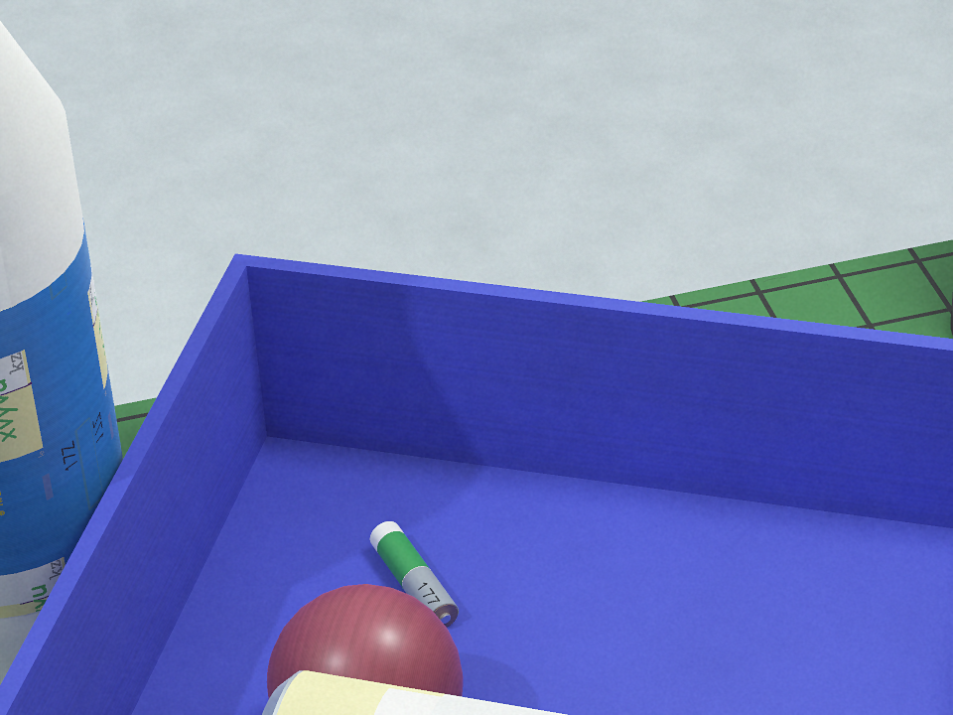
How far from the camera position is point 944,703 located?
0.811m

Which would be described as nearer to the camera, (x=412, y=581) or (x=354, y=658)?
(x=354, y=658)

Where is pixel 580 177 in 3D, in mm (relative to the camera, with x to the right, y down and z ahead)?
(84, -147, 2211)

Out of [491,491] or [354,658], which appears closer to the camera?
[354,658]

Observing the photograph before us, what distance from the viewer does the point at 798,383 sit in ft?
2.791

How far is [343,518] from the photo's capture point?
888 mm

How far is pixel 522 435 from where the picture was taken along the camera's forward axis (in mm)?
893

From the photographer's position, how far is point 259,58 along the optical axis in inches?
93.53

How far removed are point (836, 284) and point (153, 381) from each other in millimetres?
1111

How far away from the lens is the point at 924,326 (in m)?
0.959

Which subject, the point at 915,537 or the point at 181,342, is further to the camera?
the point at 181,342

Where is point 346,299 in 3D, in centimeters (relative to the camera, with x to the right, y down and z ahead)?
(-4.2, -1.9, 87.6)

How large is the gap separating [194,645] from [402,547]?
7.3 cm

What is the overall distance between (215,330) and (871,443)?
21.0 cm

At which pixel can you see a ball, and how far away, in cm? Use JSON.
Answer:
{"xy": [368, 642], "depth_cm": 76.5}

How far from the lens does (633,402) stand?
0.873m

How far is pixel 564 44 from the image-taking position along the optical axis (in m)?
2.371

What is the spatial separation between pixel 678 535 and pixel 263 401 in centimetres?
14.8
